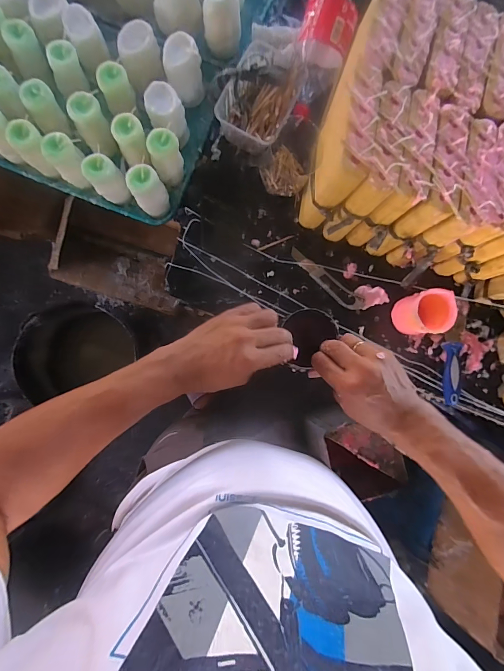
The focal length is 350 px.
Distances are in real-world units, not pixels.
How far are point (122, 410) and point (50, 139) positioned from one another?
490mm

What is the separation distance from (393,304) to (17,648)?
0.690 meters

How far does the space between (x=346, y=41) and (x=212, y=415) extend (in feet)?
3.835

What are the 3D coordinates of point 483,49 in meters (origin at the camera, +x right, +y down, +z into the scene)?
(0.339, -0.419, 0.511)

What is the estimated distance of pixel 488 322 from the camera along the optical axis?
0.710m

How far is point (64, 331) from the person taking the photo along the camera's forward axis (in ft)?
4.067

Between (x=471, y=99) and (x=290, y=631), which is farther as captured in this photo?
(x=471, y=99)

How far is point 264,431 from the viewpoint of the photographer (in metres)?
1.382

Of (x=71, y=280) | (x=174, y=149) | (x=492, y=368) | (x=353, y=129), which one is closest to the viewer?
(x=353, y=129)

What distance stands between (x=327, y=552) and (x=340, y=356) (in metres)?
0.202

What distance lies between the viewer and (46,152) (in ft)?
1.883

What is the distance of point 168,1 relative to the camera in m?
0.630

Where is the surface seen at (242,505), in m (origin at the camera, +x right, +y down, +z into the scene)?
(-0.008, 0.141, 0.289)

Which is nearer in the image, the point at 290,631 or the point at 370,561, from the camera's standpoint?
the point at 290,631

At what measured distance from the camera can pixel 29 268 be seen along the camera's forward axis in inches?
52.18

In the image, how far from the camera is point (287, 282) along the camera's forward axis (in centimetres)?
68.0

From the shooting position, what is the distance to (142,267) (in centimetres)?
127.8

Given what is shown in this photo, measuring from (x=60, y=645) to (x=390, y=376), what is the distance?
0.350m

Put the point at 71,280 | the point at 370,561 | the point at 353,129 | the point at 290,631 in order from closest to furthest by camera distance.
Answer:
the point at 290,631
the point at 370,561
the point at 353,129
the point at 71,280

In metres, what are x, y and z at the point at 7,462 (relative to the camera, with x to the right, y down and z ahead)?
(-0.213, 0.111, 0.304)

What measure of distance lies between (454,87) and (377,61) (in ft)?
0.393

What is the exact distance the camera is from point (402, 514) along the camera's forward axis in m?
1.028

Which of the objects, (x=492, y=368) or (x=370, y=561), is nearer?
(x=370, y=561)
